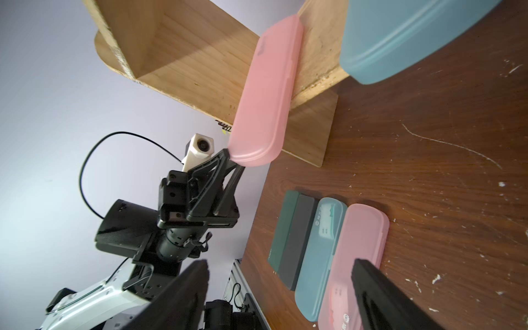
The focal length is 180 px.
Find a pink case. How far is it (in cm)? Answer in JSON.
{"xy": [261, 118], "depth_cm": 21.3}
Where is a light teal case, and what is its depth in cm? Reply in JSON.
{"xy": [325, 231], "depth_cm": 38.1}
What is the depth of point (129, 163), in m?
0.64
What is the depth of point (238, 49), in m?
0.40
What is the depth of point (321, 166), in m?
0.48
